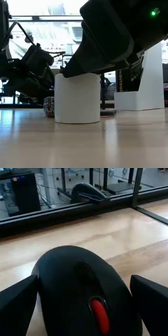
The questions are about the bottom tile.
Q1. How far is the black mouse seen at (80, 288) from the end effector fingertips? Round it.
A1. around 2 cm

